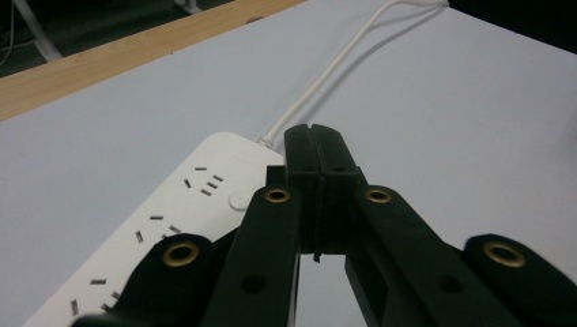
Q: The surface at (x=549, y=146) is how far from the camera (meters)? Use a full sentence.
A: In camera coordinates, the surface at (x=549, y=146) has a depth of 0.279 m.
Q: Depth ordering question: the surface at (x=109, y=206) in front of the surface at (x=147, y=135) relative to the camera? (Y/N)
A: Y
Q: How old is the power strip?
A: I can't tell the power strip's age from the photo.
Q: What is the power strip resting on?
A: A pale tabletop
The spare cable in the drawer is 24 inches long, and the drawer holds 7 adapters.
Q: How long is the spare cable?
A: The spare cable is 24 inches long.
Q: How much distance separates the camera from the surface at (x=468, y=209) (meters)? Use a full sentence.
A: Seen from the camera, the surface at (x=468, y=209) lies at a depth of 0.229 m.
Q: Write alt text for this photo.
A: A black gripper with closed jaws reaches over a table beside a white power strip.
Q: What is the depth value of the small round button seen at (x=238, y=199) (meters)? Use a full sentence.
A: The distance from the camera to the small round button seen at (x=238, y=199) comes out to 0.182 m.
